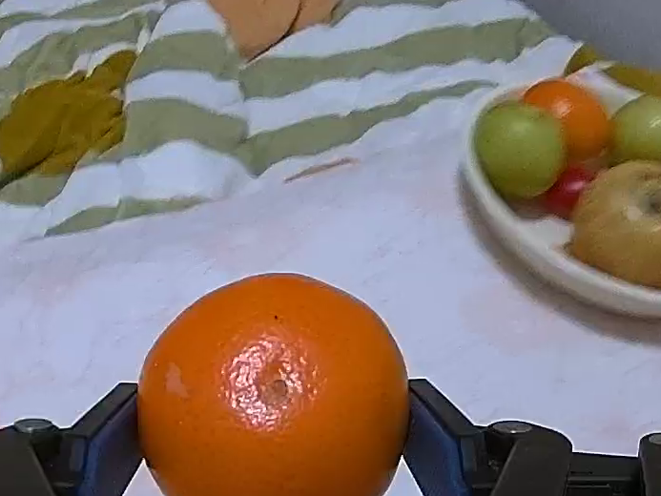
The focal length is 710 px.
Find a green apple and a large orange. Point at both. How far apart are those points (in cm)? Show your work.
Green apple: at (520, 141), depth ≈ 35.4 cm
Large orange: at (271, 399), depth ≈ 12.4 cm
Offset across the image ≈ 15.0 cm
Depth offset = 35.4 - 12.4 = 23.0 cm
Straight-line distance = √(offset across the image² + depth offset²) = √(15.0² + 23.0²) = 27.5 cm
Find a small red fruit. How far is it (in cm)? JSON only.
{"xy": [557, 193], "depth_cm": 37.2}
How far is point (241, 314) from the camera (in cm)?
13.6
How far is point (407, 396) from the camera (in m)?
0.139
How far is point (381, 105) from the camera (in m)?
0.793
